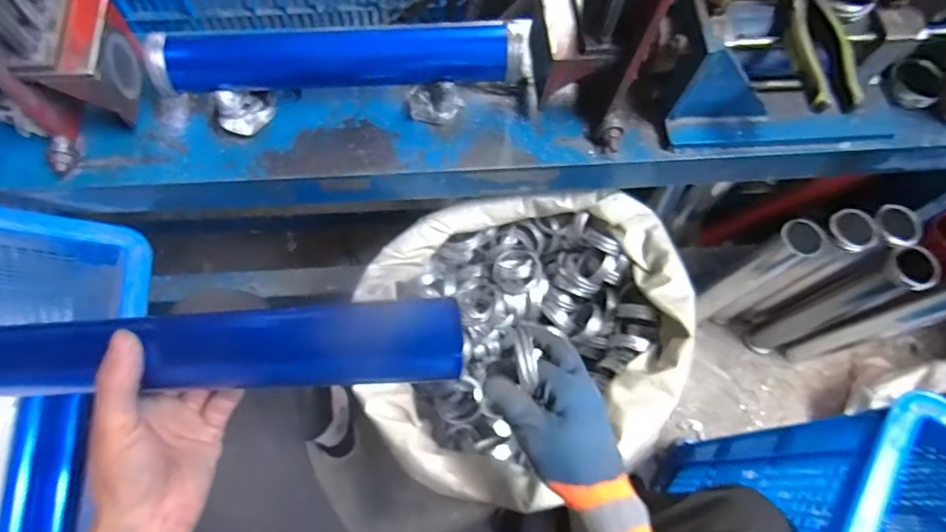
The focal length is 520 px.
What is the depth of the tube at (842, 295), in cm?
82.5
